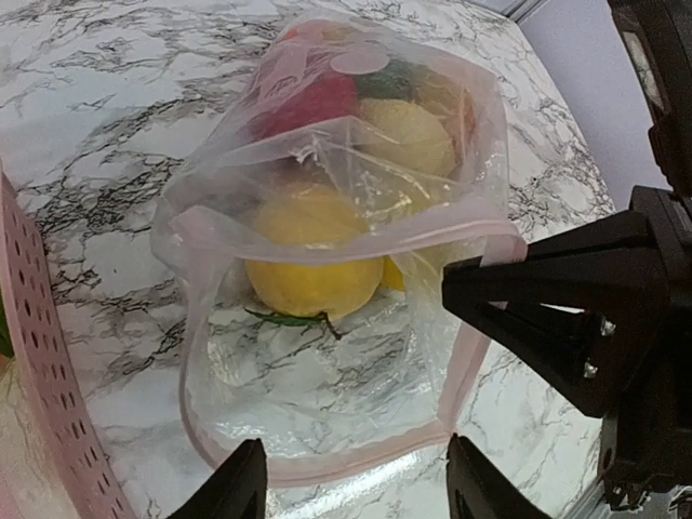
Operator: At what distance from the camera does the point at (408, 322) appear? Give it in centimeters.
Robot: 26.4
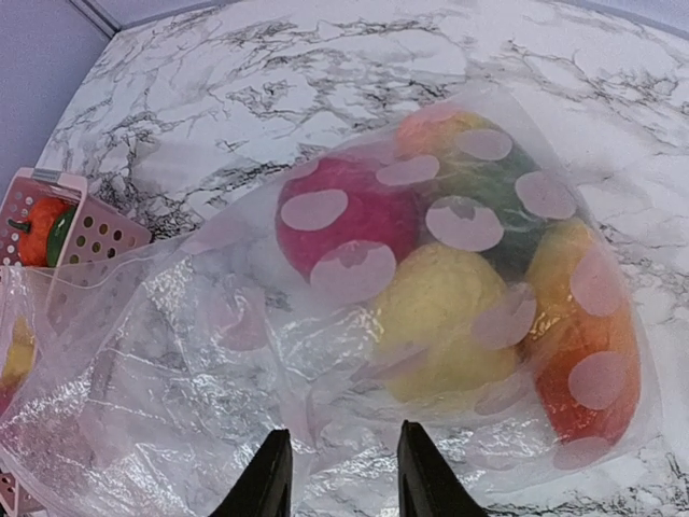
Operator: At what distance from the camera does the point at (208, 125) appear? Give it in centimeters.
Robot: 31.7
